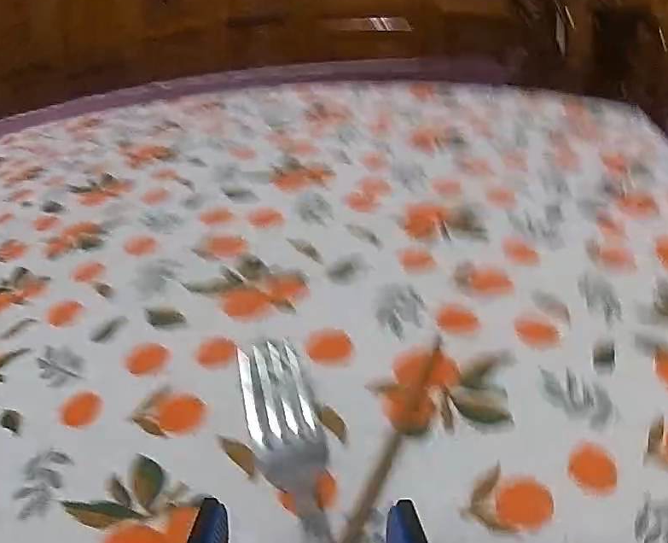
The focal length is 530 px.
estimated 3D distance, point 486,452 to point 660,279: 6.8 in
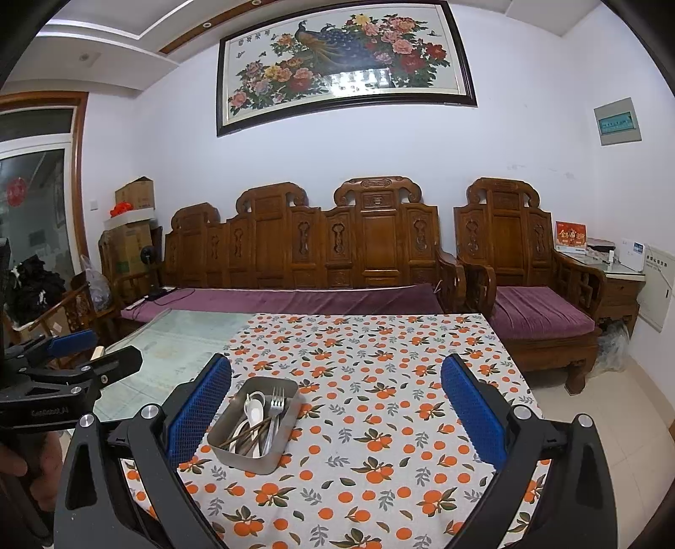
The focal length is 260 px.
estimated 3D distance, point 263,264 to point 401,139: 46.1 in
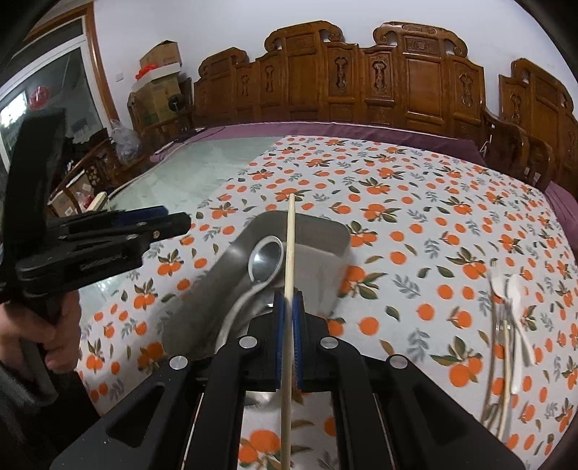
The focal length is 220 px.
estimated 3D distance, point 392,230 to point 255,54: 61.6 in
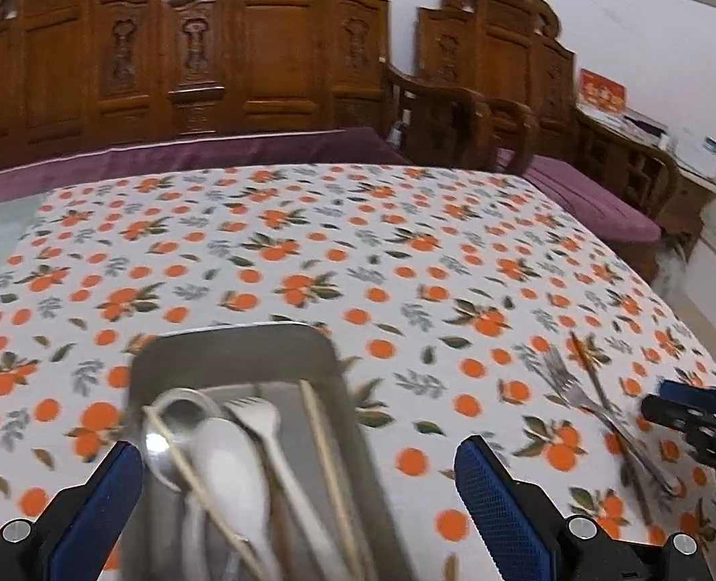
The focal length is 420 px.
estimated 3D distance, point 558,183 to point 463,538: 45.1 in
